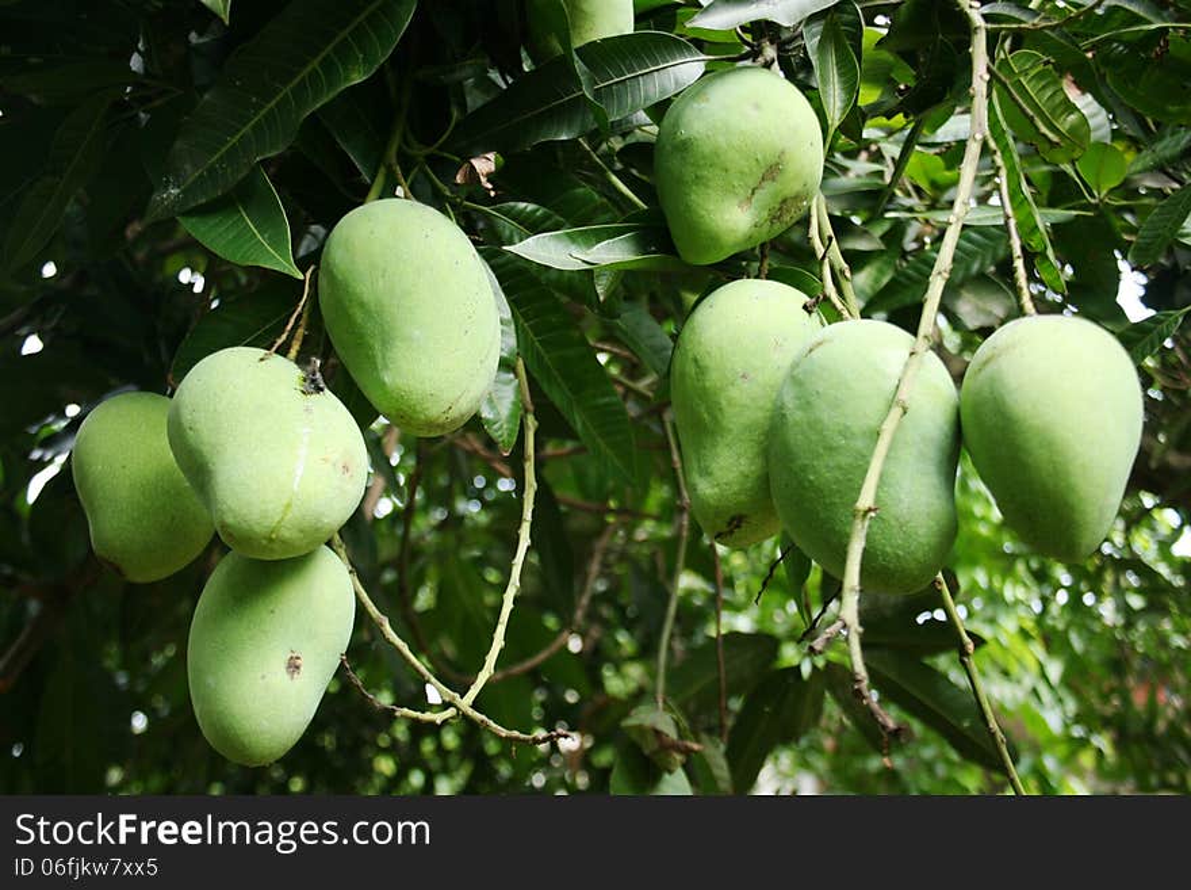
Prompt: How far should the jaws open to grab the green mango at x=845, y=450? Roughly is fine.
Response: roughly 7 cm

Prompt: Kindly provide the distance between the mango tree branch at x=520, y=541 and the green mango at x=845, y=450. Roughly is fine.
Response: roughly 19 cm

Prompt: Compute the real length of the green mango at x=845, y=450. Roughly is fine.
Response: roughly 10 cm

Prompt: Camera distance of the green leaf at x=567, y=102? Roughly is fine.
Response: roughly 88 cm

